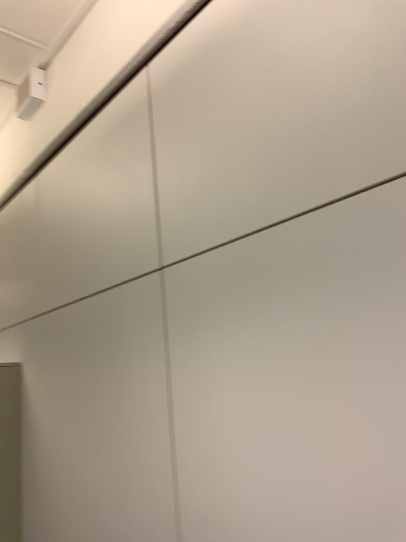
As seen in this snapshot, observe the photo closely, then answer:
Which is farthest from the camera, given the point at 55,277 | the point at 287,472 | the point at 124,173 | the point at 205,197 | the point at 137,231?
the point at 55,277

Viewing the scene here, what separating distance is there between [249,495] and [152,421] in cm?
50

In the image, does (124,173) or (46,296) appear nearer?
(124,173)

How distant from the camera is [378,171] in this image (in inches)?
40.2

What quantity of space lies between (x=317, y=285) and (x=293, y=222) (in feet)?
0.61

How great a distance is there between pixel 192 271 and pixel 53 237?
1.25 meters

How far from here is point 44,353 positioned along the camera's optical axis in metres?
2.42

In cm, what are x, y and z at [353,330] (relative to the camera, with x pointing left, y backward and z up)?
(-35, -103, -15)

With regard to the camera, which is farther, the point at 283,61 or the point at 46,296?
the point at 46,296

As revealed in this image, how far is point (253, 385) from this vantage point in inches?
49.2

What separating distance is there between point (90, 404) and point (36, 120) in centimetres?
185

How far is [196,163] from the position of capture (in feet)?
5.10

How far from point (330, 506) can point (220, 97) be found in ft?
3.99

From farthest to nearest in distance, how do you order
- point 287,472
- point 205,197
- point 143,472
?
point 143,472
point 205,197
point 287,472

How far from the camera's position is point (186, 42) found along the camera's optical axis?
1667 mm

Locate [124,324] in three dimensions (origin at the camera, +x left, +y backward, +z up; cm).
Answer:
(31, -182, -24)

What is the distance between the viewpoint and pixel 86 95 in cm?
224

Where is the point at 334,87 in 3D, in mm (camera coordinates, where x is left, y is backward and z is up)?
(-335, -1144, 452)

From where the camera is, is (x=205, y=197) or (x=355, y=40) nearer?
(x=355, y=40)

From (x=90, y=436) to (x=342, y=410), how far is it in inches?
50.6

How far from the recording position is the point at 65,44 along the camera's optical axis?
2455mm

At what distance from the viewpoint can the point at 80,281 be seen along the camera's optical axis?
2168 millimetres

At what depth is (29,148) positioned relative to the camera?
9.63 ft
